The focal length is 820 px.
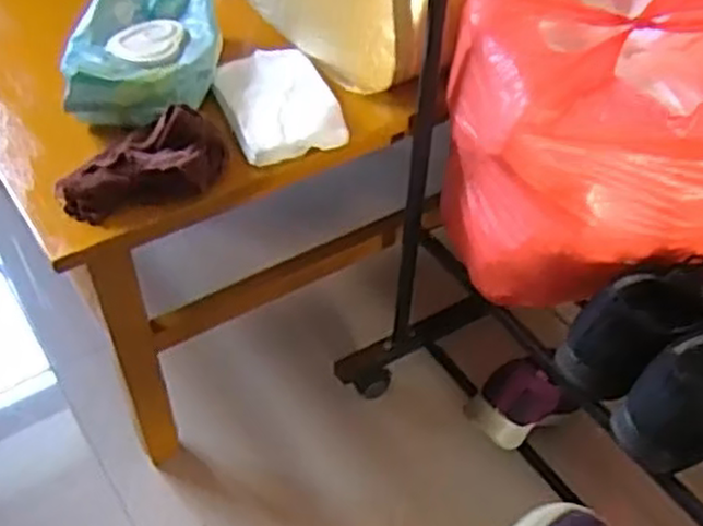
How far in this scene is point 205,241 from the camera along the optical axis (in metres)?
1.18

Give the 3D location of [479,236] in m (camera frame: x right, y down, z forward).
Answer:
(0.125, -0.024, 0.812)

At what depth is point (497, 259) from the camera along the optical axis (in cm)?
79.7

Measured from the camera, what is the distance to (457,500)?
99.7cm

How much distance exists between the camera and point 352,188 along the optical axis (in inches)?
49.49

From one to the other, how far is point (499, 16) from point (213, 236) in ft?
1.89

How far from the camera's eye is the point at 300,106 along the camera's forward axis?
81.9cm

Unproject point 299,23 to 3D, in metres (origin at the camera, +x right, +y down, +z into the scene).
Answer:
(-0.053, -0.240, 0.868)

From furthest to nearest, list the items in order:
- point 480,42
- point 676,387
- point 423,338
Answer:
point 423,338 → point 480,42 → point 676,387

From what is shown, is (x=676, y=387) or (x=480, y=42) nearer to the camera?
(x=676, y=387)

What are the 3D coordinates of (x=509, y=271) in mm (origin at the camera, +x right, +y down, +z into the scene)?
(152, 10, 797)

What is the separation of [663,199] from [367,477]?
0.51 meters

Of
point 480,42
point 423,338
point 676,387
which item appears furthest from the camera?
point 423,338

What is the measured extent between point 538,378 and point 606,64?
1.112 ft

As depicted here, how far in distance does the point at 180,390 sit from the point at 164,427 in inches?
3.59

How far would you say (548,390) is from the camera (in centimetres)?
90.5

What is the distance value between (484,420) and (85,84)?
54.9 cm

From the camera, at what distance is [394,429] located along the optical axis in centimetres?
105.8

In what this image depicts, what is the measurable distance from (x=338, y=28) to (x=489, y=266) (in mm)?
280

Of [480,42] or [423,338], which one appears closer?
[480,42]

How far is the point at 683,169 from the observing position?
717 mm

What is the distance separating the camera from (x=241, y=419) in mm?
1051
